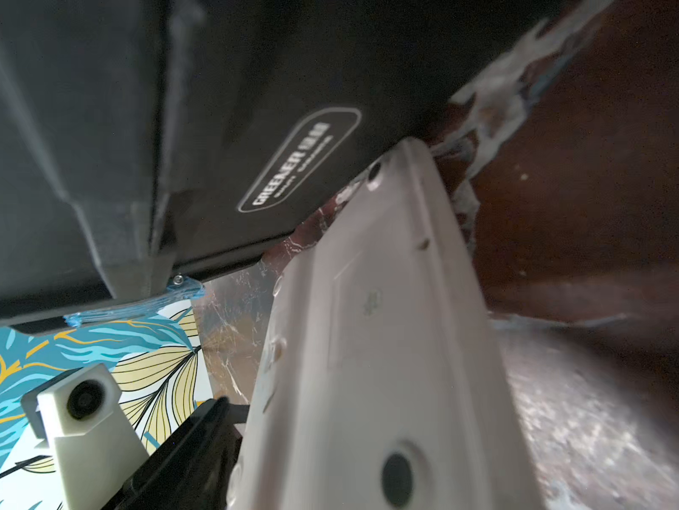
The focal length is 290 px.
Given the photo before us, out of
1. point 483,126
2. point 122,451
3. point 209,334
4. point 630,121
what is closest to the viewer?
point 630,121

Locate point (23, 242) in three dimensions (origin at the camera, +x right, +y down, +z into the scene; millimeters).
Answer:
(-87, -3, 69)

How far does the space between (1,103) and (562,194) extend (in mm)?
126

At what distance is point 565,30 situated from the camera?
82 mm

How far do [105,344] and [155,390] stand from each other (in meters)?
0.141

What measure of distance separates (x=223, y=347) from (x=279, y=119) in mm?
453

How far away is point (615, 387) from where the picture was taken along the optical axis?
9.1 centimetres

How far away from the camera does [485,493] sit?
0.160ft

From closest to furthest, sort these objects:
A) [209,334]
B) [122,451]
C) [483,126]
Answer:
1. [483,126]
2. [122,451]
3. [209,334]

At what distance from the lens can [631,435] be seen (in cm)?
9.1

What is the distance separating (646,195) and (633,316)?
0.097 feet

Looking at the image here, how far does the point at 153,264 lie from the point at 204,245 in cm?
2.8

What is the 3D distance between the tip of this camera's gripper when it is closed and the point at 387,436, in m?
0.036

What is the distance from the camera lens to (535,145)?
92 mm

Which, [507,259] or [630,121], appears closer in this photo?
[630,121]

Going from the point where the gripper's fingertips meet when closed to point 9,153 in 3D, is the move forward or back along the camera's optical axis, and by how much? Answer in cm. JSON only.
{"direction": "back", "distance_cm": 5.2}

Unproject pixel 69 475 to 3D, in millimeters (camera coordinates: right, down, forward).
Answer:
(-161, 123, 155)

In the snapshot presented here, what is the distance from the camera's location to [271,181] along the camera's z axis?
97 millimetres

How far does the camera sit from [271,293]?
10.16 inches

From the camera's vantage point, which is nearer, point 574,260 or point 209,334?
point 574,260

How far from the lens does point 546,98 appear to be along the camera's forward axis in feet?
0.288

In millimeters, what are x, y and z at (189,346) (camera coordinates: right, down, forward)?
(-361, 205, 654)

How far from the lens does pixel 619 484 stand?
9.6cm

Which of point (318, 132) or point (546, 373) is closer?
point (318, 132)

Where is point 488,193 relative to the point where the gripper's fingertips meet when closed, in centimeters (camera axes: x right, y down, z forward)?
(6.1, -6.9, 0.9)

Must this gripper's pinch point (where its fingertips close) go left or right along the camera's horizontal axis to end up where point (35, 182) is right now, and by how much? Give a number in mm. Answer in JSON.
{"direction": "left", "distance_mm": 52}

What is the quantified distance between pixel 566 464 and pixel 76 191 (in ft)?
0.512
